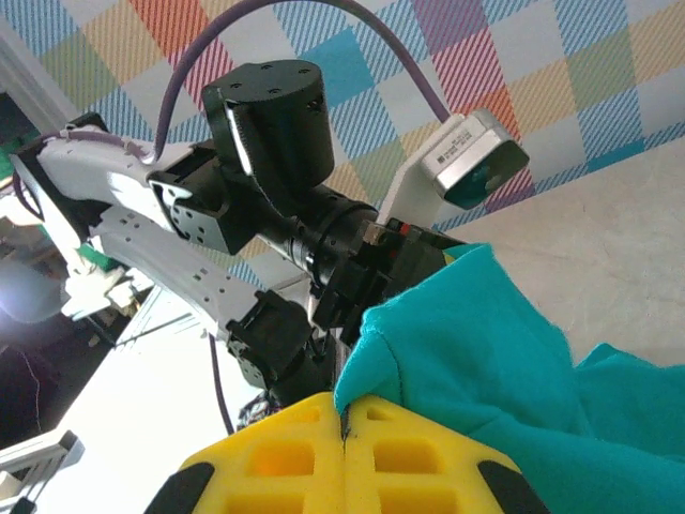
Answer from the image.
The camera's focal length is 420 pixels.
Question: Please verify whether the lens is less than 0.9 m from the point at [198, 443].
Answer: yes

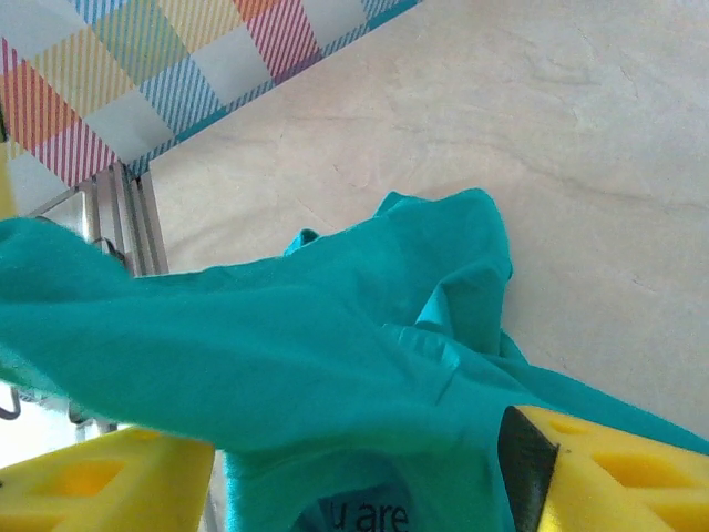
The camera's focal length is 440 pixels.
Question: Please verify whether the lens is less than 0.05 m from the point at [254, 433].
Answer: no

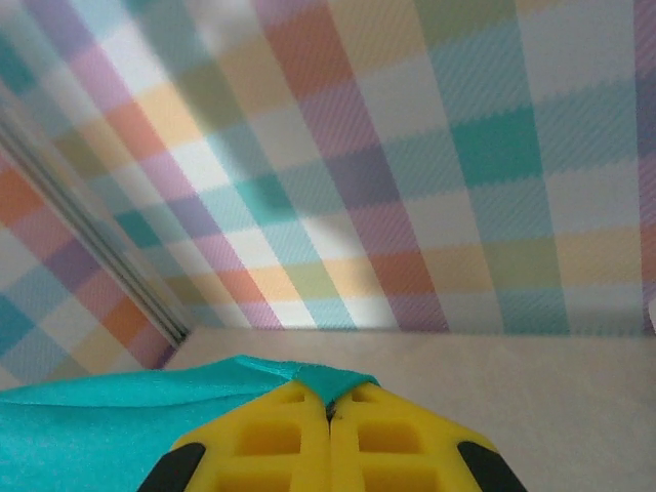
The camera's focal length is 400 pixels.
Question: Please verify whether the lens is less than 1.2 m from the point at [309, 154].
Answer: yes

